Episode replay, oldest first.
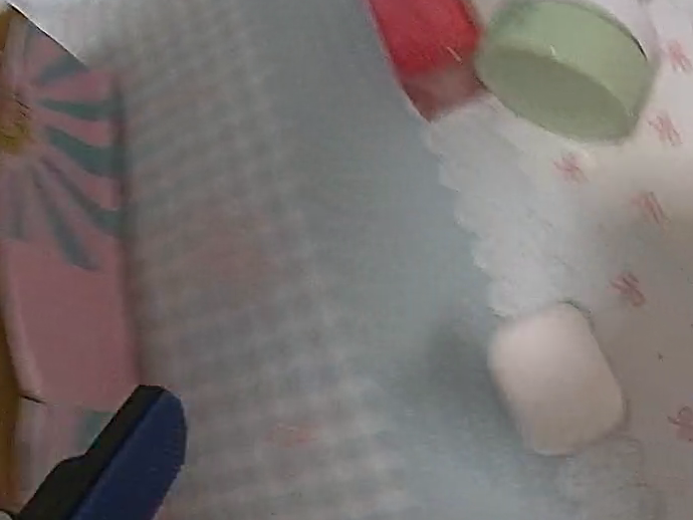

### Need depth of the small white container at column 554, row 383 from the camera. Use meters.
0.243 m

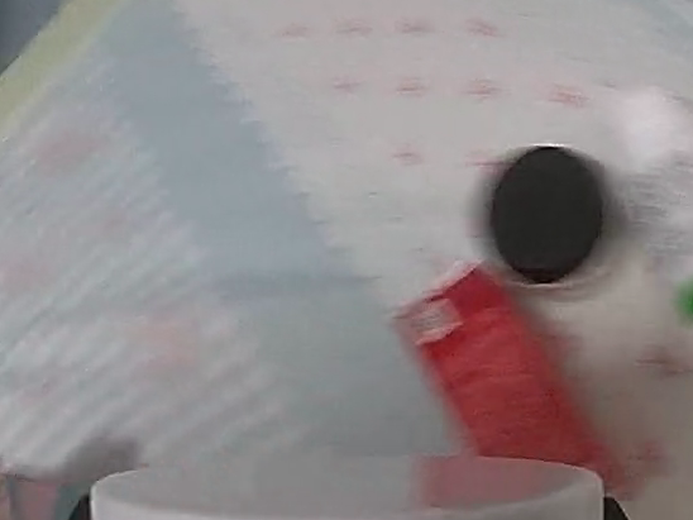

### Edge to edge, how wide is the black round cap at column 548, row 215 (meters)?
0.051 m

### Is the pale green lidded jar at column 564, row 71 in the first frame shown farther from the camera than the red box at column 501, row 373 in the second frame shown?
No

